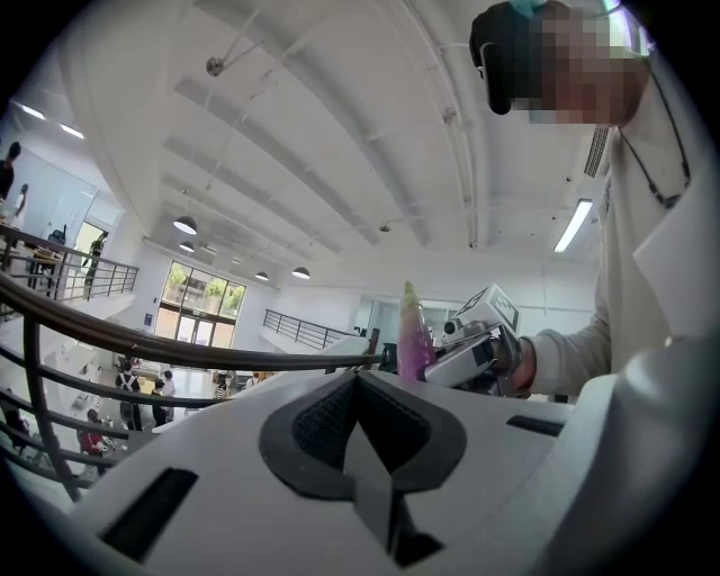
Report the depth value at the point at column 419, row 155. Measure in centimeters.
193.9 centimeters
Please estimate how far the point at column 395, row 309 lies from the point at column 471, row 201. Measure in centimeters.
426.3 centimeters
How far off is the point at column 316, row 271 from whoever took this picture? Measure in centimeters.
609.6 centimeters
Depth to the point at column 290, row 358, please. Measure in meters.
0.717 meters
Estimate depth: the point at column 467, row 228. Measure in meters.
2.754 meters
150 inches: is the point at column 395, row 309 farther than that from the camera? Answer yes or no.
yes
